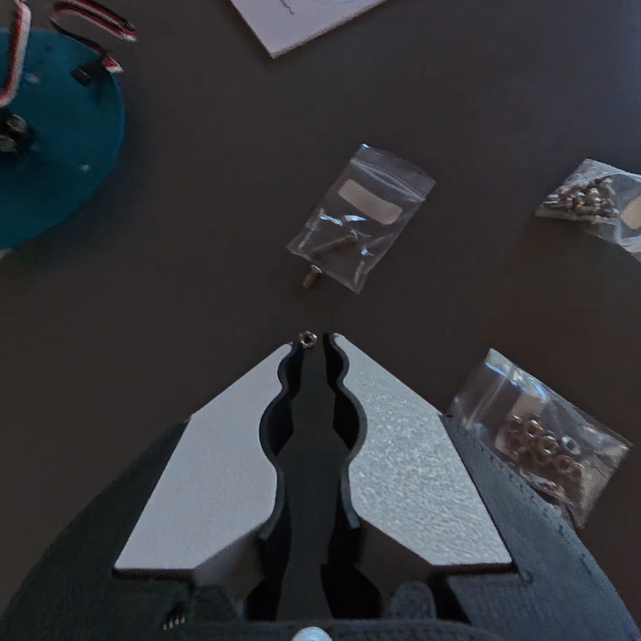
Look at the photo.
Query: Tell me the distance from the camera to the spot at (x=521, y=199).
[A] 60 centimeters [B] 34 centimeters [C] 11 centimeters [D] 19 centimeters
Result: D
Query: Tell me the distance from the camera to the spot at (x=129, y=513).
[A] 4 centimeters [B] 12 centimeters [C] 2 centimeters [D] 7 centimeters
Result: D
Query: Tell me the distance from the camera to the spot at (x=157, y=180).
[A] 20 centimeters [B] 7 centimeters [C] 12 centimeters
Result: A
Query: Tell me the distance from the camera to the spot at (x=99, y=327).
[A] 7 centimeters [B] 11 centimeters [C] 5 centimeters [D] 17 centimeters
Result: D
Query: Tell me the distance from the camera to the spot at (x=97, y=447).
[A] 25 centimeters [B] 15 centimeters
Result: B
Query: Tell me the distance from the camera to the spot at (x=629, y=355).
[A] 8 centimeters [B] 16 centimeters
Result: B
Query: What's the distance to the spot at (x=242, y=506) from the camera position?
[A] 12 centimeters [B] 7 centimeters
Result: B
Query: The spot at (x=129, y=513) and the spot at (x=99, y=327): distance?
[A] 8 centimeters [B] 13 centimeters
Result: B
